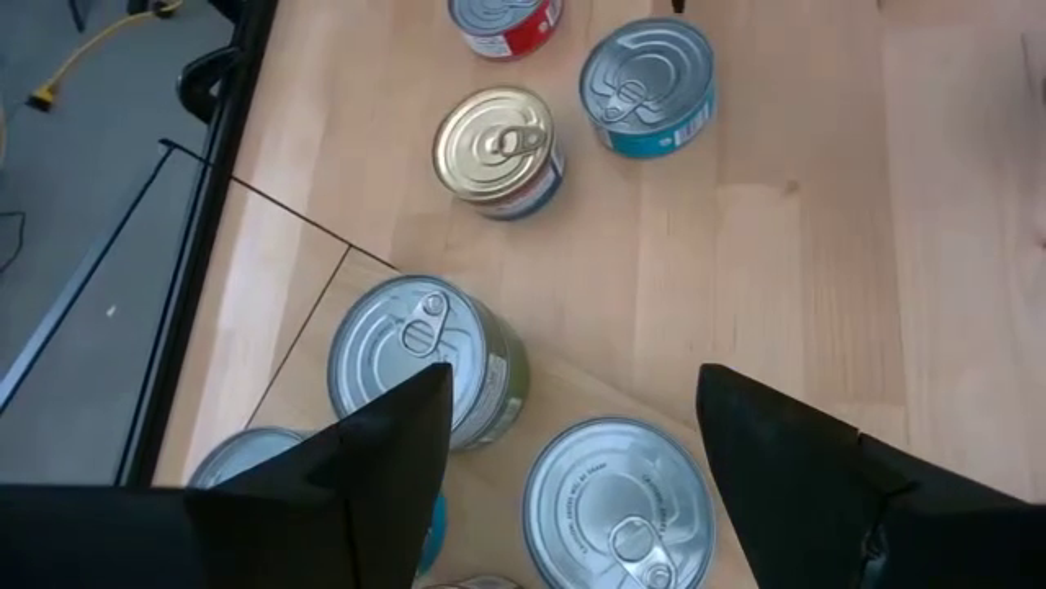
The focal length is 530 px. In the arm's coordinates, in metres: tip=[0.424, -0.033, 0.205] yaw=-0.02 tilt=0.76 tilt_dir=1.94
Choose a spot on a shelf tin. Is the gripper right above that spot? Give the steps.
Shelf tin: pixel (618, 508)
Where the gripper would land: (659, 443)
Gap right in the picture ≈ -0.019 m
Gap up in the picture ≈ -0.027 m
Picture right, in the arm's axes = (cos(yaw), sin(yaw)) = (cos(-0.02), sin(-0.02)) = (1.000, -0.020)
Picture up, in the arm's axes = (-sin(yaw), cos(yaw)) = (0.020, 1.000)
Move = gap right · picture right + gap up · picture up = -0.019 · (1.000, -0.020) + (-0.027) · (0.020, 1.000) = (-0.020, -0.027) m
New position = tip + move = (0.424, -0.033) + (-0.020, -0.027) = (0.404, -0.060) m
Distance to move = √((-0.020)² + (-0.027)²) = 0.034 m
Lined up (within 0.02 m)? 0.034 ≥ 0.02, so no
